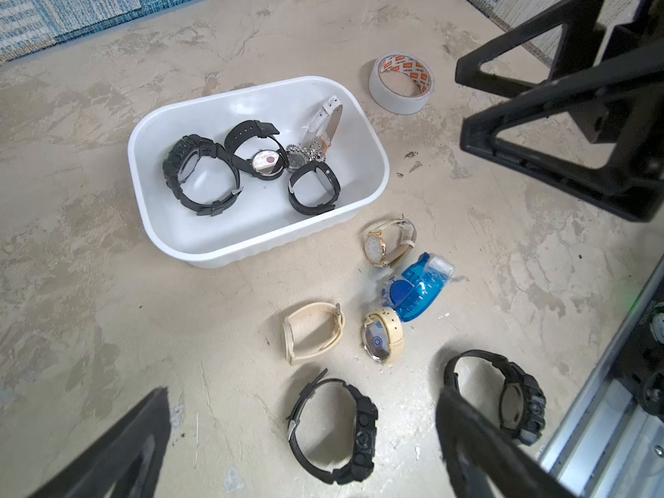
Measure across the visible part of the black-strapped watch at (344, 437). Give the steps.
Actual size ≈ 7.3 cm
Edge pixels: (294, 406), (373, 456)
Size in pixels = √((373 − 294)² + (456 − 406)²) = 93 px
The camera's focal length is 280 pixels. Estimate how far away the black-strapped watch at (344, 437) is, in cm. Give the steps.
Depth = focal length × actual size / size in pixels = 280 × 7.3 / 93 = 22.0 cm
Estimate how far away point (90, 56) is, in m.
0.370
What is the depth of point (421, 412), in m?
0.267
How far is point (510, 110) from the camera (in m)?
0.122
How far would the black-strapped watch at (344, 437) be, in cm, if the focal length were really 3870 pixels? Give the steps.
Depth = focal length × actual size / size in pixels = 3870 × 7.3 / 93 = 303.8 cm
